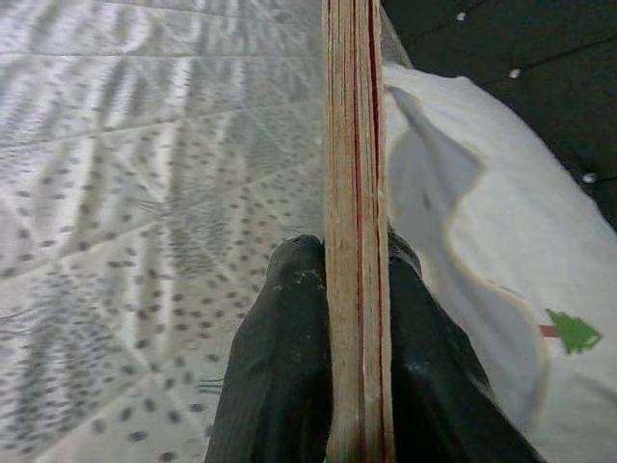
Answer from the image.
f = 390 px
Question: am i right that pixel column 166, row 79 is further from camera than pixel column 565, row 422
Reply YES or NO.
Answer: YES

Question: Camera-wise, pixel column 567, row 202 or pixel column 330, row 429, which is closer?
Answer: Pixel column 330, row 429.

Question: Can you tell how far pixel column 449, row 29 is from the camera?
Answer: 37.4 in or so.

